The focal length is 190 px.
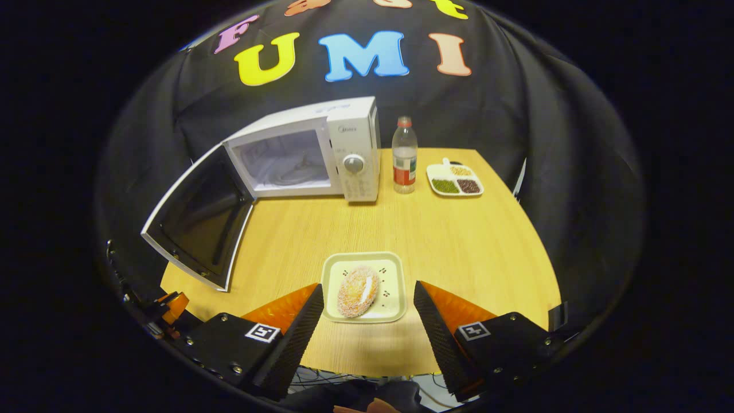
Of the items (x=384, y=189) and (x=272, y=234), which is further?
(x=384, y=189)

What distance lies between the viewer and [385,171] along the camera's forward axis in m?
0.576

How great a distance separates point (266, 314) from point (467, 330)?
0.380ft

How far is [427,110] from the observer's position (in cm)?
59.9

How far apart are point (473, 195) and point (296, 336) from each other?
50.5 cm

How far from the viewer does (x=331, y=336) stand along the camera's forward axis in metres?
0.235

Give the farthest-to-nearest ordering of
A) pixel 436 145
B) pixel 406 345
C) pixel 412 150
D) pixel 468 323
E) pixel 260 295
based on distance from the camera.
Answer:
pixel 436 145 > pixel 412 150 > pixel 260 295 > pixel 406 345 > pixel 468 323

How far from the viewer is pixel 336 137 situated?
328 millimetres

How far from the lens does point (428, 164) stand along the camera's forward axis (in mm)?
575

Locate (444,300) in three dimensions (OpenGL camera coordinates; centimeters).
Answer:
(5.3, -7.2, -10.7)

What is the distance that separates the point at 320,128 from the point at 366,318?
42.4 cm

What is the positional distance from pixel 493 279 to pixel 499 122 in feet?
2.412

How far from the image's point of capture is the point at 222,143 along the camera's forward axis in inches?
13.70

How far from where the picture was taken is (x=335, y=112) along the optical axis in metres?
0.337

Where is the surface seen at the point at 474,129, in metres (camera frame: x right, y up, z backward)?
(0.449, 0.394, -0.615)

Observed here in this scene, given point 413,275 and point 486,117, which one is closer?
point 413,275

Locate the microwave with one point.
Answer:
(321, 152)

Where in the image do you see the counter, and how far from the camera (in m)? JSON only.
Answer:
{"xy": [459, 241], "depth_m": 0.348}

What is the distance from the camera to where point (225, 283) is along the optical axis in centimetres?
29.4
